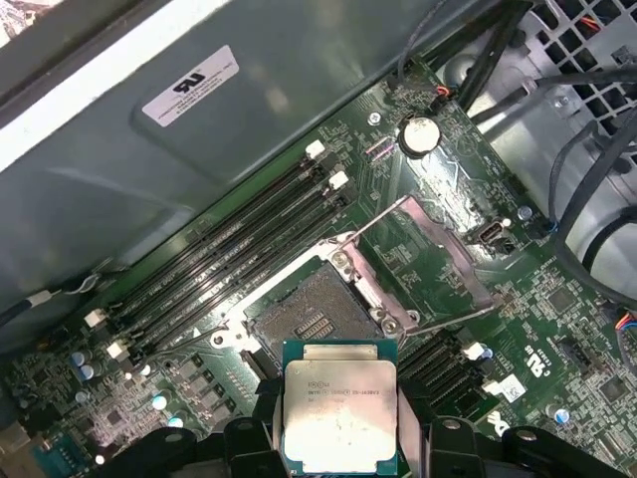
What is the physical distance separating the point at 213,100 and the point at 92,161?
4.3 centimetres

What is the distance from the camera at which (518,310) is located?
0.224 meters

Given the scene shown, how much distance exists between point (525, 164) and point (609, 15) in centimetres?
8.1

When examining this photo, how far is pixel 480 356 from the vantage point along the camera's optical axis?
0.214 m

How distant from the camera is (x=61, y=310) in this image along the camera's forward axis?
213 millimetres

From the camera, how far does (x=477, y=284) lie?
0.223 meters

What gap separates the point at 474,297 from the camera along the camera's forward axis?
224mm

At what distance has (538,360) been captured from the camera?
0.223 meters

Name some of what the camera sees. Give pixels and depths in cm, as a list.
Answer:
- green motherboard (557, 289): 22.4 cm

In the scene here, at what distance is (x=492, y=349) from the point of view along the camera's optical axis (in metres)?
0.224

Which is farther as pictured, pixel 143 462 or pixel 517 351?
pixel 517 351

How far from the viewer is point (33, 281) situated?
166mm

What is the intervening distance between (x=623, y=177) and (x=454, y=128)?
11.1 centimetres

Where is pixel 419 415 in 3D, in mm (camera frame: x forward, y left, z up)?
(115, -30, -51)

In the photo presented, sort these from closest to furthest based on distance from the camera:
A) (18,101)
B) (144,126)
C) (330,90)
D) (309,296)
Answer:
1. (18,101)
2. (144,126)
3. (330,90)
4. (309,296)

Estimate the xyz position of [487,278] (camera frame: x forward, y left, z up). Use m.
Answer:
(0.224, -0.096, -0.020)

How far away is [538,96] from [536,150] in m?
0.034

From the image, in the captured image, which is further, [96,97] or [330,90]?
[330,90]
